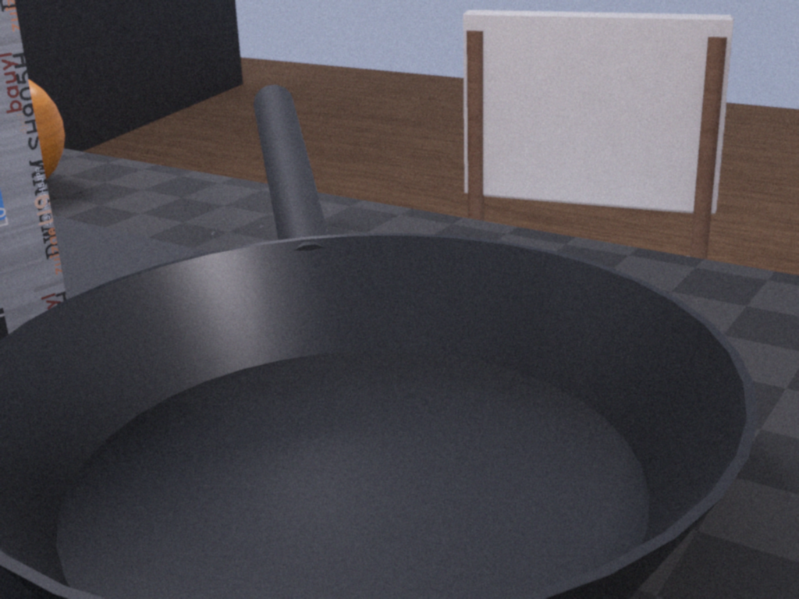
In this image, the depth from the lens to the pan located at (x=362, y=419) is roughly 369mm.
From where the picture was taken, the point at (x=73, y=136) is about 4202mm away.
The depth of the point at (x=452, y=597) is 279mm.
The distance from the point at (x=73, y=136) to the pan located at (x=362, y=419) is 4112mm.
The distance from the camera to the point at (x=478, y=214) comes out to 1792mm.
